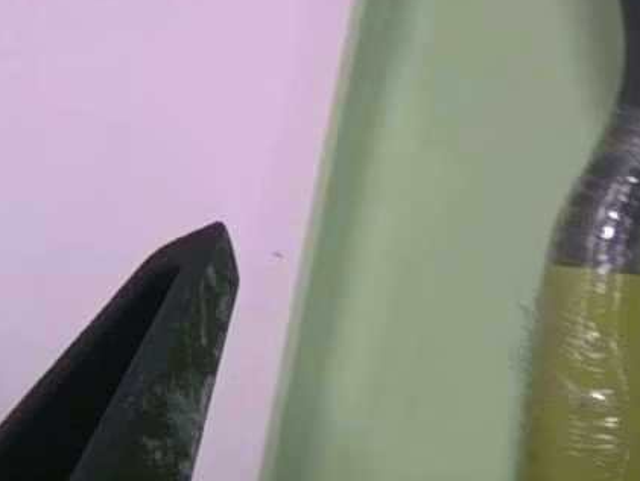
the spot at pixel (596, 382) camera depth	15.8 cm
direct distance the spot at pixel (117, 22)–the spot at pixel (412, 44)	10.0 cm
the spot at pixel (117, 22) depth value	29.0 cm
